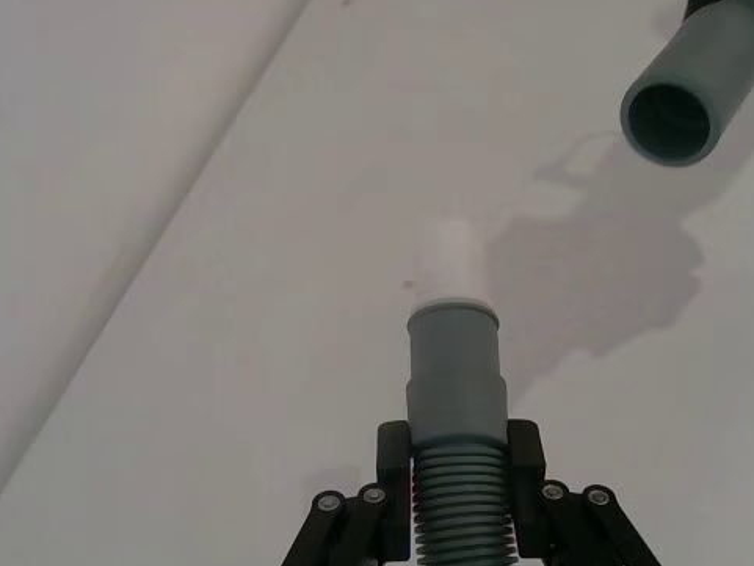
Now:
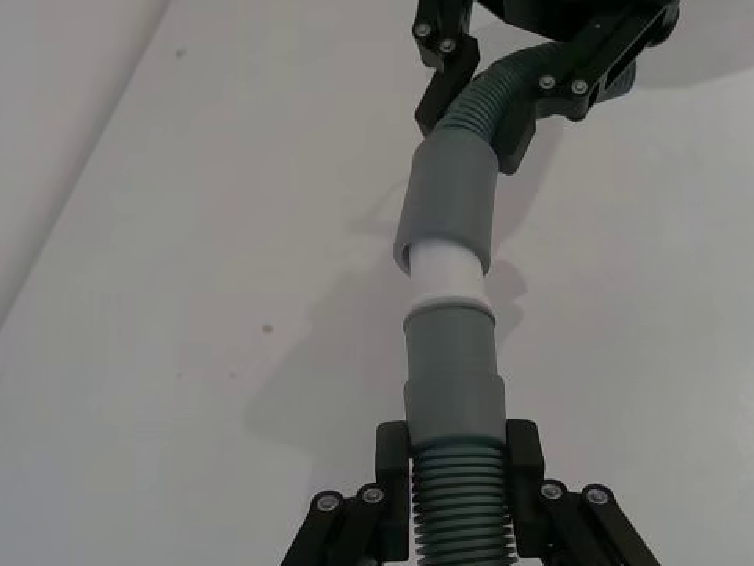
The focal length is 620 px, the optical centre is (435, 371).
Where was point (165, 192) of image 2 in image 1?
[357, 129]
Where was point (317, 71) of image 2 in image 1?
[518, 29]
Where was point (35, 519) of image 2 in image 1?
[207, 420]
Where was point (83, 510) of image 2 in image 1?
[252, 420]
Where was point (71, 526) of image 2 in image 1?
[239, 433]
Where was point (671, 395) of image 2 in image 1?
out of view
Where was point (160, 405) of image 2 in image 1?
[333, 335]
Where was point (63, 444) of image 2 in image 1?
[239, 354]
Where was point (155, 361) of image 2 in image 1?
[332, 292]
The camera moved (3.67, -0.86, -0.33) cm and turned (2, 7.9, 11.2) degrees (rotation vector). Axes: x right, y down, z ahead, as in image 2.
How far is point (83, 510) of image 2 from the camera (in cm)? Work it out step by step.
Match in image 1: (252, 420)
Lens distortion: small
Without the rotation = (252, 420) rotated by (-2, -7.9, -11.2) degrees = (170, 490)
Parallax in x = 170 - 83 = 87 px
Pixels from centre = 170 - 435 = -265 px
Depth = (focal length * move right - pixels from centre * move ahead) / parallax = (620 * 3.67 - (-265) * (-0.33)) / 87 = (2275.4 - 87.45) / 87 = 2187.95 / 87 = 25.1 cm
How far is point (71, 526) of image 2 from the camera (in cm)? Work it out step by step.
Match in image 1: (239, 433)
Lens distortion: small
Without the rotation = (239, 433) rotated by (-2, -7.9, -11.2) degrees = (159, 507)
Parallax in x = 159 - 71 = 88 px
Pixels from centre = 159 - 435 = -276 px
Depth = (focal length * move right - pixels from centre * move ahead) / parallax = (620 * 3.67 - (-276) * (-0.33)) / 88 = (2275.4 - 91.08) / 88 = 2184.32 / 88 = 24.8 cm
